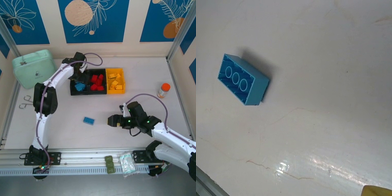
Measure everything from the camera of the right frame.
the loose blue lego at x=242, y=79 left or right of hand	left
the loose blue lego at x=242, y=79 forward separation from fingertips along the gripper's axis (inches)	5
